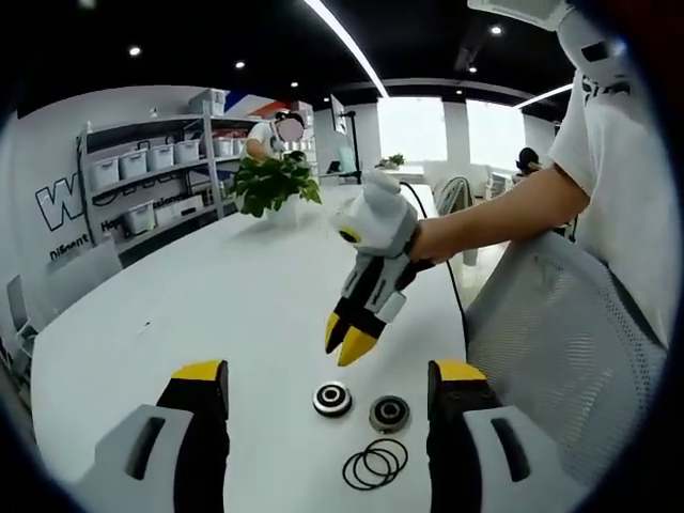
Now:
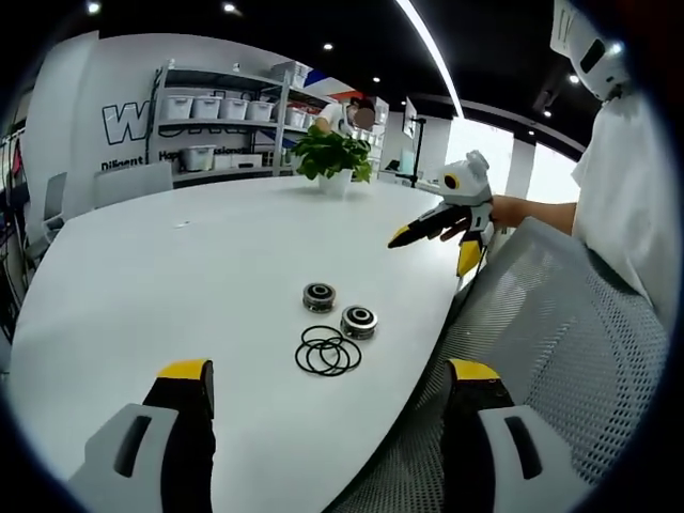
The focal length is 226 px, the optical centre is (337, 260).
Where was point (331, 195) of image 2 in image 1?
[284, 226]
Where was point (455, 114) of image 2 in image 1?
[380, 96]
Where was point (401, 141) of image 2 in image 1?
[335, 141]
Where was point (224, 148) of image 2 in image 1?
[163, 199]
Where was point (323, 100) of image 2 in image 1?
[247, 121]
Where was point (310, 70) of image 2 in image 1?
[227, 93]
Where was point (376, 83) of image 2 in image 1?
[295, 88]
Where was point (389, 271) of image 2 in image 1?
hidden
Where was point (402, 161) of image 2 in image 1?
[342, 160]
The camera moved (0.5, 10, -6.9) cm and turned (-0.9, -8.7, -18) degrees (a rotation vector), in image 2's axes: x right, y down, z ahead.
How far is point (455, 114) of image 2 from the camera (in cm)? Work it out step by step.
In image 1: (380, 96)
Lens distortion: too large to triangulate
Depth ≈ 428.2 cm
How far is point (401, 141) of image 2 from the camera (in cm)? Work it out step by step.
In image 1: (335, 141)
Lens distortion: too large to triangulate
Depth ≈ 508.3 cm
